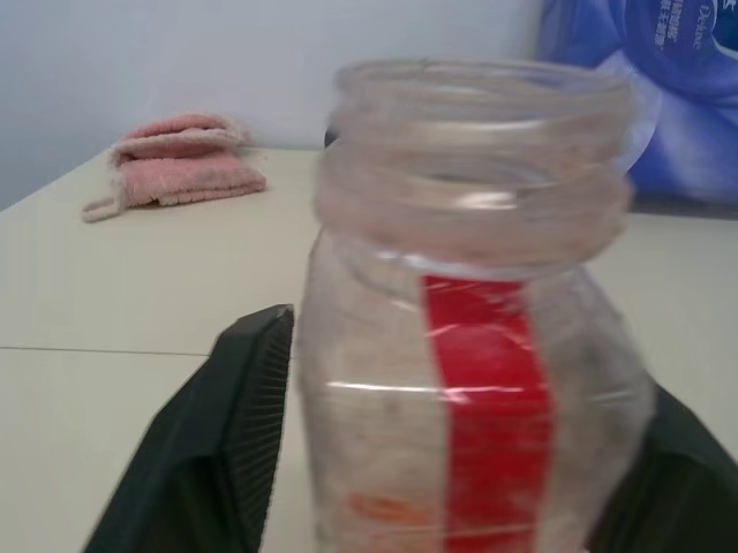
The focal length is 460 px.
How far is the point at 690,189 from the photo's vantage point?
0.415 metres

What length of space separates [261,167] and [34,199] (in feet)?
0.691

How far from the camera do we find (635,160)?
40.6 centimetres

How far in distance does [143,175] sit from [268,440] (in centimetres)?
39.1

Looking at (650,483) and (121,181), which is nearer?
(650,483)

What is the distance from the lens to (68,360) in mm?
229

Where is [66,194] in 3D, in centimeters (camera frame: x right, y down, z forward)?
(-27.7, -7.7, 41.3)

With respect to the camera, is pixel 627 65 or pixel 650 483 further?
pixel 627 65

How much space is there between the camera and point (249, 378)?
2.72 inches

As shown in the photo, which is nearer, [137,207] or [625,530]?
[625,530]

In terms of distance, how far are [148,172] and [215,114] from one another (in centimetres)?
15.6

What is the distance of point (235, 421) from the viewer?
62 millimetres

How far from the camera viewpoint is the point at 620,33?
394 millimetres

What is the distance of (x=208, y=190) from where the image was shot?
41.6 centimetres

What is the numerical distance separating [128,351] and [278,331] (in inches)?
7.46

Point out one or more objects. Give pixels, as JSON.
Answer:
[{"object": "bottle", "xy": [473, 346]}]

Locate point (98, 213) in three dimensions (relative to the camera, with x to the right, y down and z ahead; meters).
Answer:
(-0.219, -0.052, 0.367)

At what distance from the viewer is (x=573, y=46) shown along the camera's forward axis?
1.301 feet
